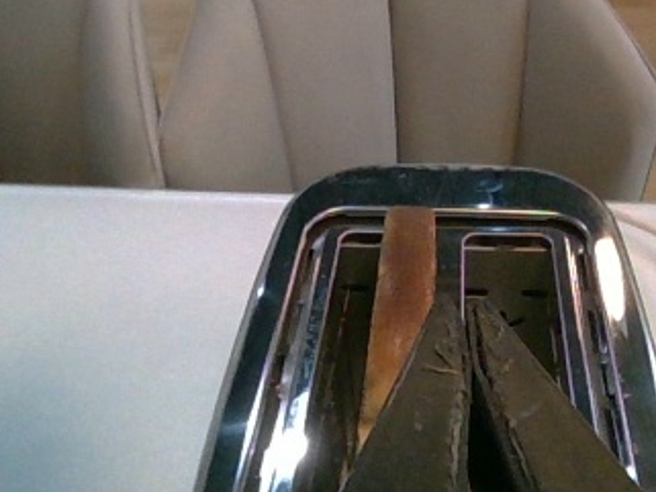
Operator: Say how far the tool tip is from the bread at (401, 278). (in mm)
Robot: Roughly 172 mm
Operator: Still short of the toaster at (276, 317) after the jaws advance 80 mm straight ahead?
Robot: Yep
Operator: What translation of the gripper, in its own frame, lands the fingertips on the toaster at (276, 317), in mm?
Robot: Left 54 mm, then down 147 mm, then forward 164 mm
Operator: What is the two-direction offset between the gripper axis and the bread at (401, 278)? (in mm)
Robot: Left 6 mm, then down 105 mm
